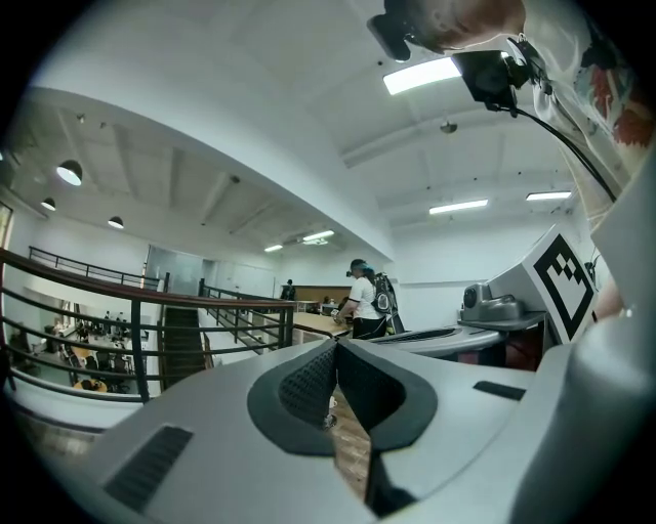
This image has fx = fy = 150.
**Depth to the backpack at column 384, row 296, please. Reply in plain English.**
Estimated at 1.55 m.

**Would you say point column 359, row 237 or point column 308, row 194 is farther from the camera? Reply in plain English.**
Farther: point column 359, row 237

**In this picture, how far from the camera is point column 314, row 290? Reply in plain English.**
Maybe 6.14 m.

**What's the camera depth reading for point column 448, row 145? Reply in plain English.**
1.93 m from the camera.

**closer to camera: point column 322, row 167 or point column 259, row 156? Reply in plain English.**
Point column 259, row 156, it seems.

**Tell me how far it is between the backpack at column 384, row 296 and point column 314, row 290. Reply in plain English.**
I get 4.84 m.

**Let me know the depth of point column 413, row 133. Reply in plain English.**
That's 1.86 m.

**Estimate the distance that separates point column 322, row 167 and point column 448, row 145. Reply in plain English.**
I get 2.22 m.

